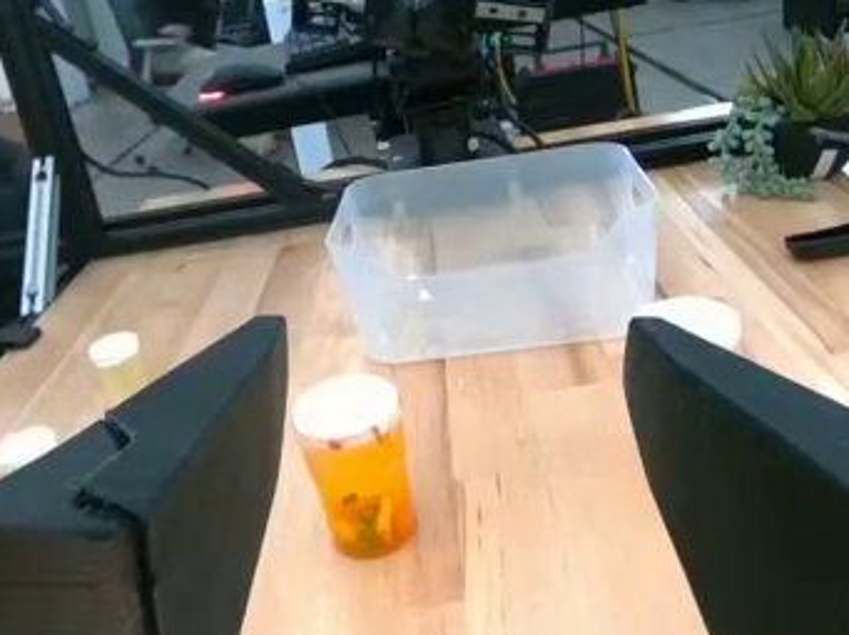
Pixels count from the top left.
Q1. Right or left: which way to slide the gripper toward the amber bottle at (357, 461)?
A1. left

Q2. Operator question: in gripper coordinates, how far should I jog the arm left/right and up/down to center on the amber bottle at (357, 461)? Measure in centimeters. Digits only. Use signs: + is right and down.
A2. [-2.5, 15.4]

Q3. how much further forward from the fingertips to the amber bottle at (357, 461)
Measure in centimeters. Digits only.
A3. 17.4

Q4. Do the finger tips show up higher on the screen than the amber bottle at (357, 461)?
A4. yes

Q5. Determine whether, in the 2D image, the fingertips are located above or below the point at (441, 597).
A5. above

